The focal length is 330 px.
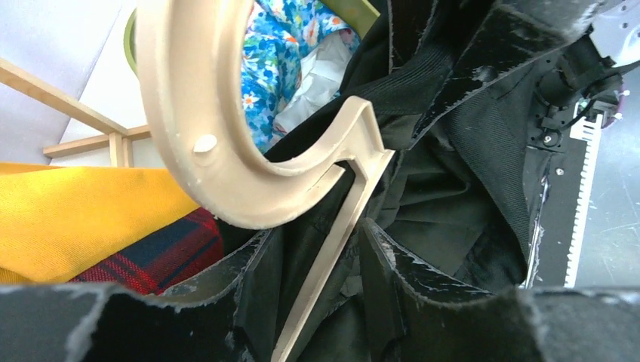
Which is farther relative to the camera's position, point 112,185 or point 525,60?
point 112,185

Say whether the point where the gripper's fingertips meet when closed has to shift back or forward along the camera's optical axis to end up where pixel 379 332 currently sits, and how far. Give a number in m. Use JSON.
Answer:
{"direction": "back", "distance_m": 0.057}

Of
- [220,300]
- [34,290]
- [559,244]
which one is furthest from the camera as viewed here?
[559,244]

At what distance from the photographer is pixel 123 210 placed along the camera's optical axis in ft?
0.548

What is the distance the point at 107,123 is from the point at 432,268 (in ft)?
1.821

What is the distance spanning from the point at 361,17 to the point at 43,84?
1.306 feet

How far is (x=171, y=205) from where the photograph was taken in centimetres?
19.6

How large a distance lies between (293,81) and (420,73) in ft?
1.239

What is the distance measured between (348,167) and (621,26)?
431 millimetres

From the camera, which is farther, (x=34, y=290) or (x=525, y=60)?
(x=525, y=60)

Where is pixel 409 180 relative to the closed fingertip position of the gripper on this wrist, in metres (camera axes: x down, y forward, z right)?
(-0.020, 0.085, 0.062)

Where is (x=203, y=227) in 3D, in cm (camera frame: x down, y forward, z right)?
(2.8, 20.0, -7.5)

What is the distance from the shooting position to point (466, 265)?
24.7cm

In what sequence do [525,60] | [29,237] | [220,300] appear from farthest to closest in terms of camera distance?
1. [29,237]
2. [525,60]
3. [220,300]

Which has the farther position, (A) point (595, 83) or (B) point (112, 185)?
(A) point (595, 83)

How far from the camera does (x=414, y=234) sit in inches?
9.68

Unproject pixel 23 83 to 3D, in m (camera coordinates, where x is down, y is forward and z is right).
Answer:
(-0.111, 0.363, -0.339)

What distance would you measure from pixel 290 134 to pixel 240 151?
5.0 centimetres

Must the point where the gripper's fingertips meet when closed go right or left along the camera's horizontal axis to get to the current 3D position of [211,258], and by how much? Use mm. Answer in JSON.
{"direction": "left", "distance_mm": 65}

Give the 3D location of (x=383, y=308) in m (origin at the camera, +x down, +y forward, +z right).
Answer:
(0.033, 0.085, 0.015)

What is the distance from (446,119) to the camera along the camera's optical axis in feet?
0.619

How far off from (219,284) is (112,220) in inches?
4.57

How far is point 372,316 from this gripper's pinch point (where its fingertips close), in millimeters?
53

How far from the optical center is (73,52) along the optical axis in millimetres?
547

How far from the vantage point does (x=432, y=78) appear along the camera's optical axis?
12.2 centimetres

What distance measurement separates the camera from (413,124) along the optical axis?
140 millimetres

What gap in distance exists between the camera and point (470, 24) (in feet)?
0.351
